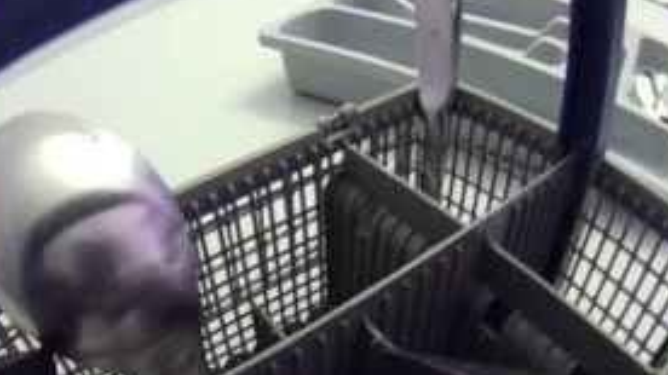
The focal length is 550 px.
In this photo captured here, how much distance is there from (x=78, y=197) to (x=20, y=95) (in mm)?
532

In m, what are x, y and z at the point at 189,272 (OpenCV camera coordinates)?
(-0.027, 0.016, 0.099)

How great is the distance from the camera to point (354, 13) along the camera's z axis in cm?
47.9

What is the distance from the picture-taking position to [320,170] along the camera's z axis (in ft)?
0.690

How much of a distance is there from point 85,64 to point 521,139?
20.45 inches

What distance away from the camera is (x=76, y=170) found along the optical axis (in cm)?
9.0

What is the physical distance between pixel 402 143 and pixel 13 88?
0.504 m

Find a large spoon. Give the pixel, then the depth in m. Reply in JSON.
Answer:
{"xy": [76, 262], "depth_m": 0.086}

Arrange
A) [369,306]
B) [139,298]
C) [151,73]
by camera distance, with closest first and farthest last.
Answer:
1. [139,298]
2. [369,306]
3. [151,73]

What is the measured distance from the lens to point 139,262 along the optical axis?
0.298 feet

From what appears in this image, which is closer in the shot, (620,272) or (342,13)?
(620,272)

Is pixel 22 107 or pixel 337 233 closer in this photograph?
pixel 337 233

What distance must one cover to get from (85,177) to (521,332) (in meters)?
0.133

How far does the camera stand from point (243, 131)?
432mm

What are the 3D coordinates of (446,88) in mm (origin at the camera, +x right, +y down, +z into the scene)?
(47, -40, 220)

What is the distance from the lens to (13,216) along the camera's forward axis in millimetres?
86

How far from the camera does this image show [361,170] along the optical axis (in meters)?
0.206

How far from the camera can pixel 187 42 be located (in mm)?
596
